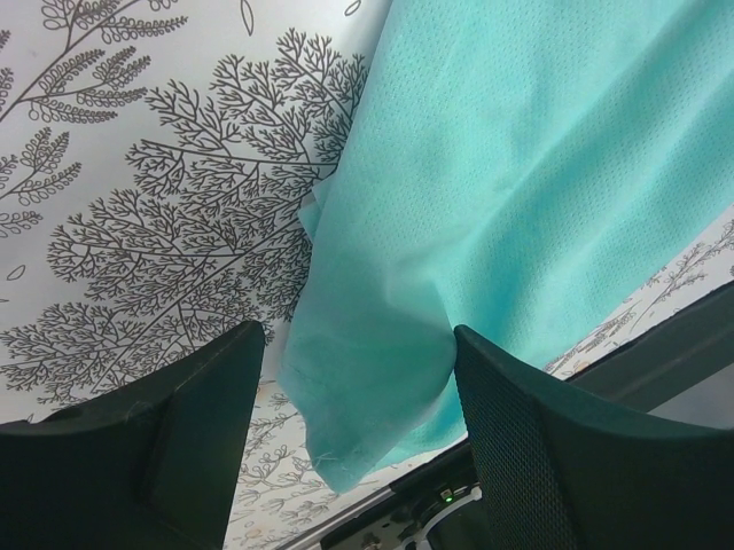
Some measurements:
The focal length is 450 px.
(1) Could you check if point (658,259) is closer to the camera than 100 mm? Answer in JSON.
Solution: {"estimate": false}
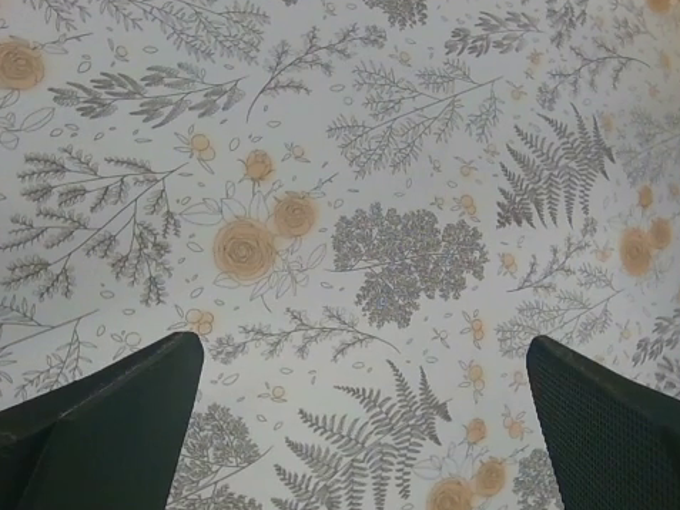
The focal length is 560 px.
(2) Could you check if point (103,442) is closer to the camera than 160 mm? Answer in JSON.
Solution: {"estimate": true}
